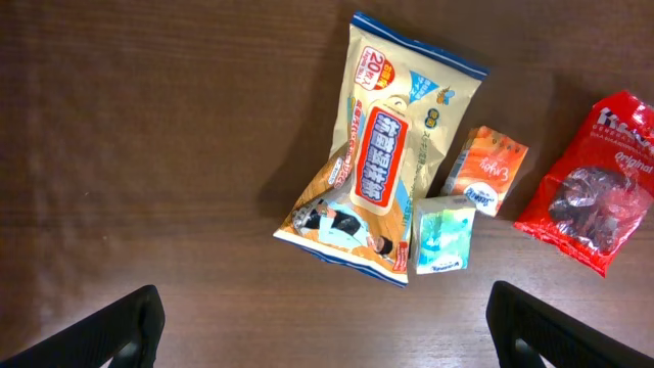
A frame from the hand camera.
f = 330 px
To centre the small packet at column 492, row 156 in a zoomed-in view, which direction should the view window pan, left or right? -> right
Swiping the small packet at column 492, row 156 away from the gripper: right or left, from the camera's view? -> right
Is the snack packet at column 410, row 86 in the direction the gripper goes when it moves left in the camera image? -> no
